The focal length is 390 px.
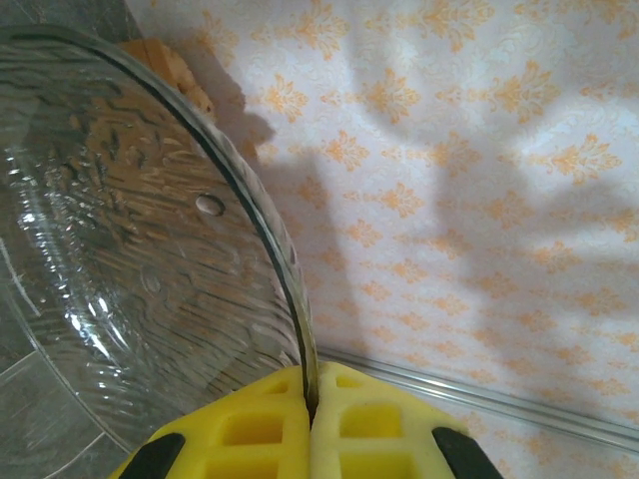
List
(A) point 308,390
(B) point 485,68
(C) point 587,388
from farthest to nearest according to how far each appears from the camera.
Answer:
(C) point 587,388, (B) point 485,68, (A) point 308,390

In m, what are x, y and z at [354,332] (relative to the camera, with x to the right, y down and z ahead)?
(0.084, 0.192, 0.818)

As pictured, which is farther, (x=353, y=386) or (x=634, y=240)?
(x=634, y=240)

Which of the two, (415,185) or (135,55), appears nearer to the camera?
(135,55)

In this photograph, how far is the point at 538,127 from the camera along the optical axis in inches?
14.48

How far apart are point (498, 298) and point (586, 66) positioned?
1.123ft

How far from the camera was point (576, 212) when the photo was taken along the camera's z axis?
0.418 meters

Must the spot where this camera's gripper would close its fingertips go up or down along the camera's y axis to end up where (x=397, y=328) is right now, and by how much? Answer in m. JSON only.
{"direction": "down", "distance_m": 0.132}

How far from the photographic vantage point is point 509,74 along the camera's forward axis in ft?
1.127

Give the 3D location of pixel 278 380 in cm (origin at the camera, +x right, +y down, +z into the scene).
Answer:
(-0.8, 2.9, 8.1)

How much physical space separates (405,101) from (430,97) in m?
0.025

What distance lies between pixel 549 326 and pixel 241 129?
520 mm

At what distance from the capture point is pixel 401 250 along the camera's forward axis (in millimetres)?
573

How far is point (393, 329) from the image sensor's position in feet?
2.456

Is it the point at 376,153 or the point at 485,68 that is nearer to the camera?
the point at 485,68

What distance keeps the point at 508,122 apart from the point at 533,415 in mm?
610

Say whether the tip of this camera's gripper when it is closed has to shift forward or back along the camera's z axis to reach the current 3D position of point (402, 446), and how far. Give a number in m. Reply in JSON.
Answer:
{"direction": "back", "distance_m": 0.035}

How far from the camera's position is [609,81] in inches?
12.56

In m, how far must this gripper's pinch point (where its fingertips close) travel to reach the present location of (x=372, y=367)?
0.828

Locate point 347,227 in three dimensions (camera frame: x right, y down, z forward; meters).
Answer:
(0.049, -0.020, 0.577)

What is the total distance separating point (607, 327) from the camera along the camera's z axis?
0.526 m

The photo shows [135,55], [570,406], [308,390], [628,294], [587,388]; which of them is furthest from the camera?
[570,406]

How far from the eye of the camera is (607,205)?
0.398 metres

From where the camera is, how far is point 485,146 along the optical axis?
0.402m

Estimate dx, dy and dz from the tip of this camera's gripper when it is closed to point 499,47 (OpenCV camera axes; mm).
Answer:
(156, -199, 238)

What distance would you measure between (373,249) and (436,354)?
30.1 centimetres

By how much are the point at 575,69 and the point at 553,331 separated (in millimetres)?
399
